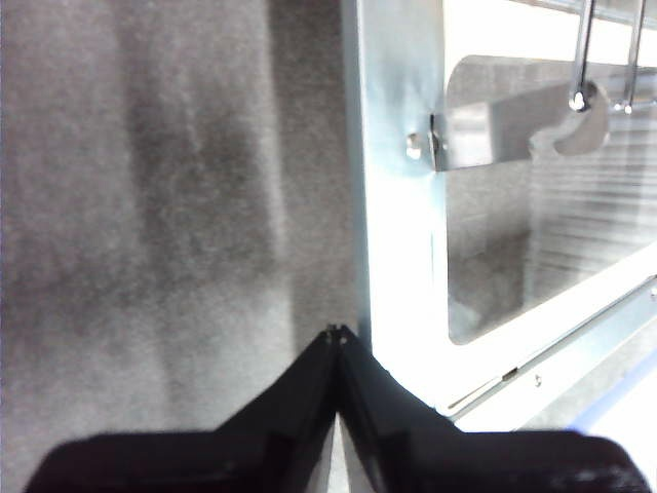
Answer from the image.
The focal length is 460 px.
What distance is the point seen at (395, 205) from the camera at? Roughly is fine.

118 millimeters

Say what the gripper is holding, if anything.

The gripper does not appear to be holding anything.

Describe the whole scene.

A mottled grey surface fills the left side of the view. On the right is a shiny metal frame with a rectangular opening, a metal arm and some wire rods. Dark gripper fingers show at the bottom edge.

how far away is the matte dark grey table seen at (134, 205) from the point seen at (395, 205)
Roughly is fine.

67 millimeters

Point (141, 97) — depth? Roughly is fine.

118 millimeters

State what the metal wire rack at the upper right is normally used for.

Holding or supporting items

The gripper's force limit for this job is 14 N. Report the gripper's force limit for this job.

The gripper's force limit is 14 N.

